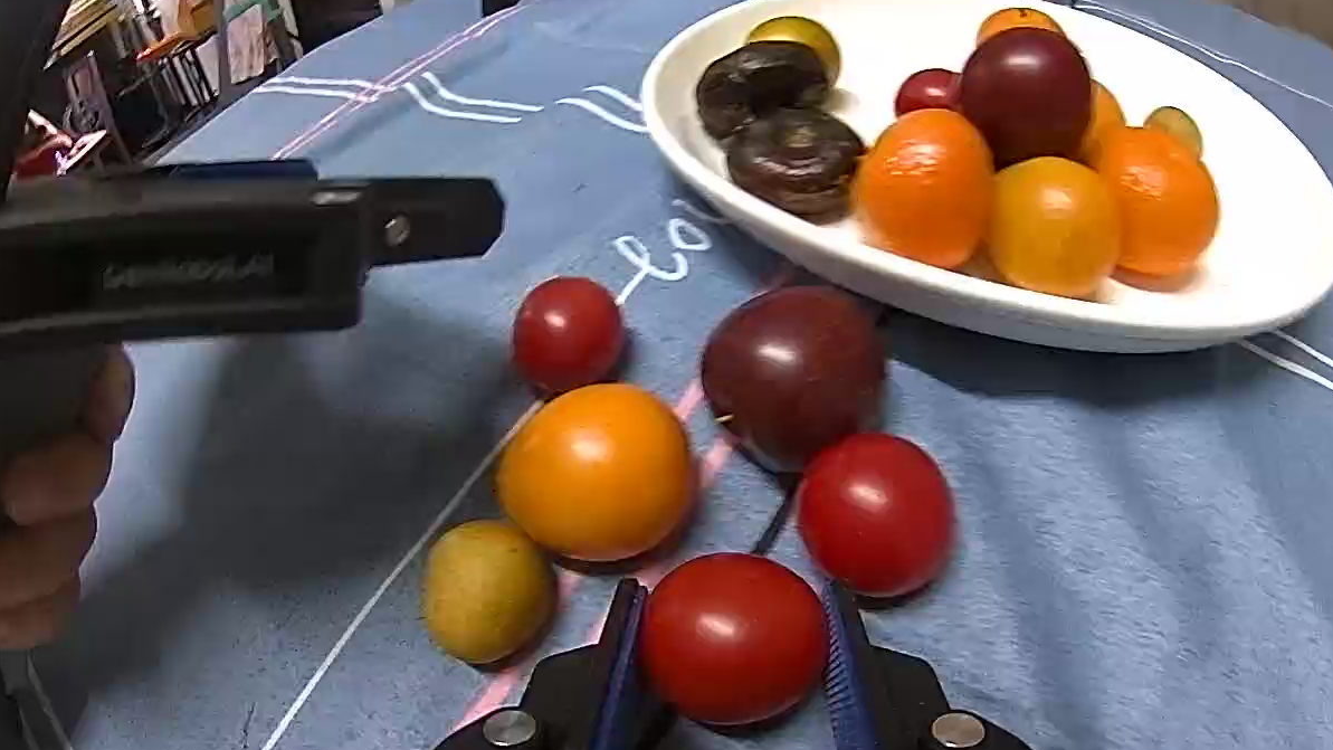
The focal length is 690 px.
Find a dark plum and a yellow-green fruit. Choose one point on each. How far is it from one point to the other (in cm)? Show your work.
Dark plum: at (793, 375), depth ≈ 12.9 cm
Yellow-green fruit: at (485, 591), depth ≈ 11.8 cm
Offset across the image ≈ 6.9 cm
Depth offset = 12.9 - 11.8 = 1.1 cm
Total distance = sqrt(offset across the image^2 + depth offset^2) = sqrt(6.9^2 + 1.1^2) = 7.0 cm
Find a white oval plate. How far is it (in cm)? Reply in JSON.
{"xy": [1281, 225], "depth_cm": 17.6}
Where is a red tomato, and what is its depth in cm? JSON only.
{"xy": [733, 637], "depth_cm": 10.4}
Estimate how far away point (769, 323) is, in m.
0.13
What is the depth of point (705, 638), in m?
0.10
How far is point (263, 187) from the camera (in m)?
0.08
